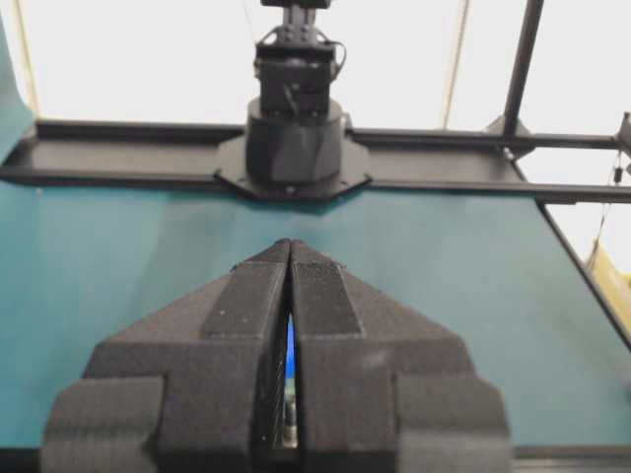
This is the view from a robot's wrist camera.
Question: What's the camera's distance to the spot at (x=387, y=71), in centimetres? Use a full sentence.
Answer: Along the camera's viewing axis, the spot at (x=387, y=71) is 149.6 centimetres out.

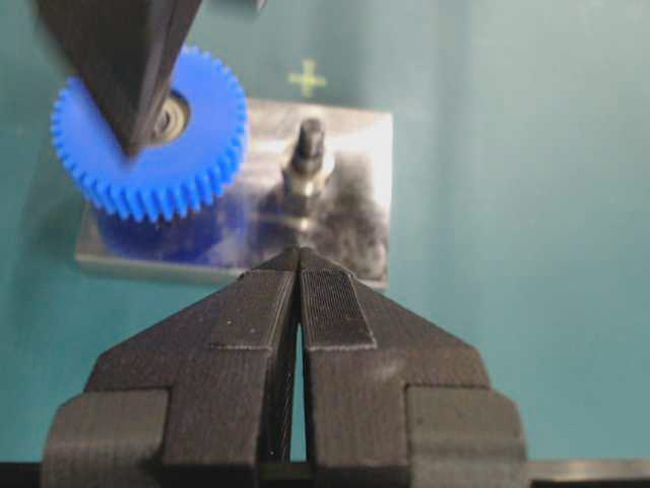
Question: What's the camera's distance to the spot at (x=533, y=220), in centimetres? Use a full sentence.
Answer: Along the camera's viewing axis, the spot at (x=533, y=220) is 35.1 centimetres out.

